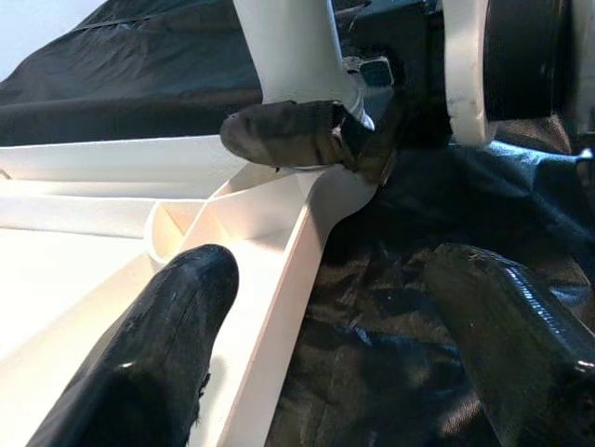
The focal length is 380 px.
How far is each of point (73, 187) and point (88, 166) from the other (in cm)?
2.8

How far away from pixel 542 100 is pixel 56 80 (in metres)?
0.55

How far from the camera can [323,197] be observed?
0.17m

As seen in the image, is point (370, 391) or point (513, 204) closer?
point (370, 391)

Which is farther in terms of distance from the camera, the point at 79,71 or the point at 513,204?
the point at 79,71

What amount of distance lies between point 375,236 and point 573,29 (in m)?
0.11

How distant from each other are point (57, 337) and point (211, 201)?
0.297 ft

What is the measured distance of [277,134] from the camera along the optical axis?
13.9 centimetres

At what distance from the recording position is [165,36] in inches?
18.28

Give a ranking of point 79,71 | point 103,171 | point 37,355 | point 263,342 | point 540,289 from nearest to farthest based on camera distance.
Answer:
1. point 540,289
2. point 263,342
3. point 37,355
4. point 103,171
5. point 79,71

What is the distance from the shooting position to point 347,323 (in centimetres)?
15.6

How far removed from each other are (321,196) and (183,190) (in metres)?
0.11

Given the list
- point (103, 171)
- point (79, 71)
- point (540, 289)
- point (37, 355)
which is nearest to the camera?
point (540, 289)

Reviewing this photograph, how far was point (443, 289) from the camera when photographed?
9.4 centimetres

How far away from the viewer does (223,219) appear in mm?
188

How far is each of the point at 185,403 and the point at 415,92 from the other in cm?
11.8

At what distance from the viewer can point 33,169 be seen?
0.899 ft

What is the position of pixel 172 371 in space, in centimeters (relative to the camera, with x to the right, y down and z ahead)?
(-2.2, 2.5, 6.3)

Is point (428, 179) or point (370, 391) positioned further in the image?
point (428, 179)

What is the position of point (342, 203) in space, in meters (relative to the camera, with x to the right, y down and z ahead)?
(0.020, -0.009, 0.187)

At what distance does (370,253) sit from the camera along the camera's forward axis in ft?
0.58

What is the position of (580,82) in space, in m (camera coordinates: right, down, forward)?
(0.079, -0.040, 0.107)

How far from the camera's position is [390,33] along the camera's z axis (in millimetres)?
126
